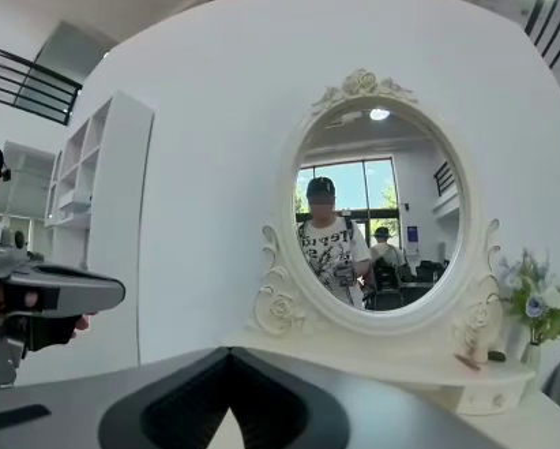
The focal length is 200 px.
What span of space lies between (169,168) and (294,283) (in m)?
0.744

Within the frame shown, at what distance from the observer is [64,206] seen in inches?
23.71

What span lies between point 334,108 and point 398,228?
0.378m

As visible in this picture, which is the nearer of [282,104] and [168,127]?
[282,104]

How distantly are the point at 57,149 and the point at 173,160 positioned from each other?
2.598 m

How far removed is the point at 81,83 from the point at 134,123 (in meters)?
3.159

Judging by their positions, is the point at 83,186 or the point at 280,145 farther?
the point at 83,186

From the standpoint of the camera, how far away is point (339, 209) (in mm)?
589

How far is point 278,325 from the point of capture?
53.2 cm

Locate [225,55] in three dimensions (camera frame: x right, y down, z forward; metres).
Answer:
(-0.219, -0.837, 0.844)

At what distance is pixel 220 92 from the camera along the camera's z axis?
31.75 inches

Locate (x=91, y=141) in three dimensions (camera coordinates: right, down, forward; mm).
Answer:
(-1006, -505, 809)

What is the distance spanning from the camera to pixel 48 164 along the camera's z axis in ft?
5.535

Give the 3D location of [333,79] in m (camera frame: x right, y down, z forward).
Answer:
(0.195, -0.477, 0.634)

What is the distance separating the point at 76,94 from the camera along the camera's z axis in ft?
6.423

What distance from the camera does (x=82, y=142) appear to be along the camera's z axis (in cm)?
95.5

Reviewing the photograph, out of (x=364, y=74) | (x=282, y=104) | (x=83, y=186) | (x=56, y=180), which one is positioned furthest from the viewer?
(x=56, y=180)

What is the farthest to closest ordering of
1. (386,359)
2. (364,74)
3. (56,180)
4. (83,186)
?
(56,180) > (83,186) > (364,74) > (386,359)

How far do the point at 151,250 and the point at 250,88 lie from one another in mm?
815

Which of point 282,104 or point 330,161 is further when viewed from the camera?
point 282,104

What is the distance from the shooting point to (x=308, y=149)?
618 millimetres

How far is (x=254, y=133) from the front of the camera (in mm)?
706

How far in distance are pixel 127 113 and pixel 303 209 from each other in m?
1.003
